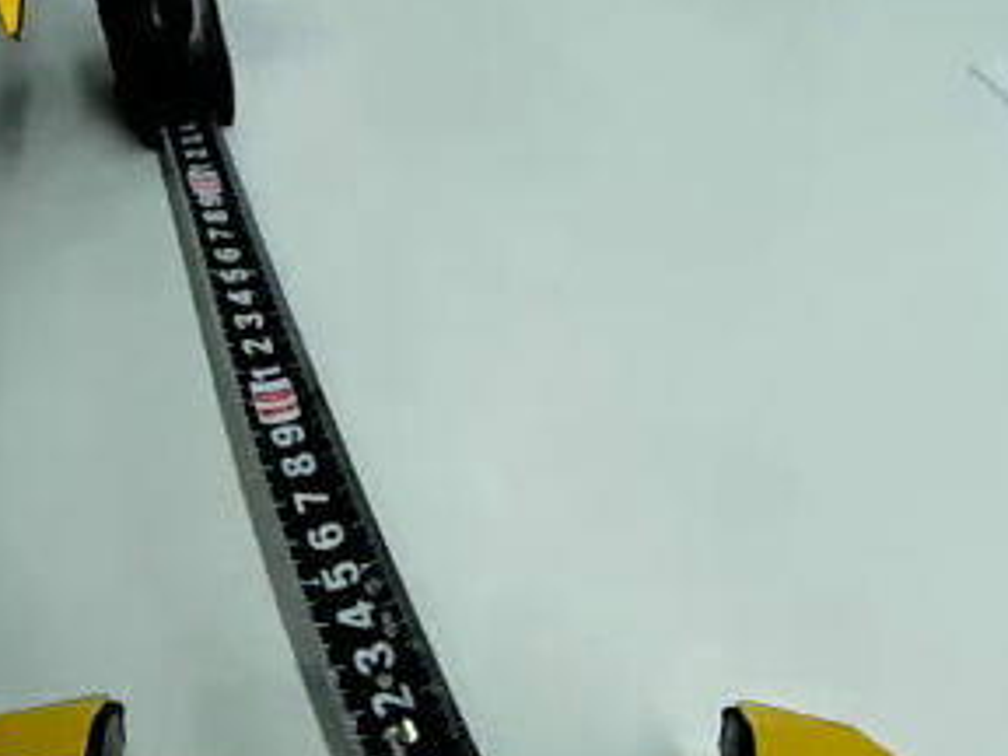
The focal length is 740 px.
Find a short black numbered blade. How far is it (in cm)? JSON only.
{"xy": [386, 705], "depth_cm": 13.4}
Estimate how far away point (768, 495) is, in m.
0.164
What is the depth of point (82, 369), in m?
0.200
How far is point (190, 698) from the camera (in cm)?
14.3
